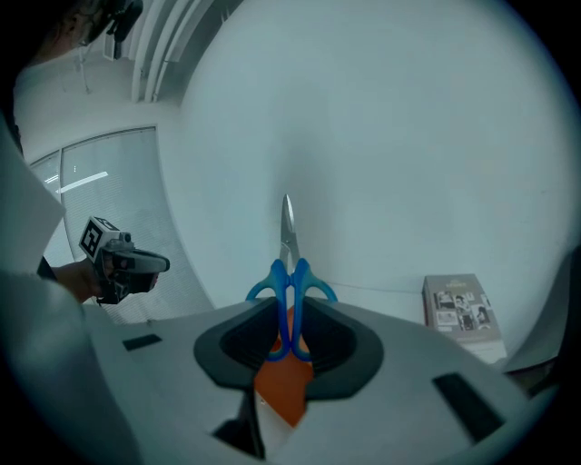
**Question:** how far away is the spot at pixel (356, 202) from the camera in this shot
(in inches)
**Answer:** 14.9 inches

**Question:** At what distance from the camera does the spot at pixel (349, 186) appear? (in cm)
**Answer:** 37.6 centimeters

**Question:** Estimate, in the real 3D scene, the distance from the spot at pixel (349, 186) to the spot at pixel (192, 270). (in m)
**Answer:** 1.503 meters

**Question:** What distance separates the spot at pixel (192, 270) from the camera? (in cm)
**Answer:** 117.8 centimeters

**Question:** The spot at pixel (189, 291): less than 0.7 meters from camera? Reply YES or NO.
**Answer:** NO

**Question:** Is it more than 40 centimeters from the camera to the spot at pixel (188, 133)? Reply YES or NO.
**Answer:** YES

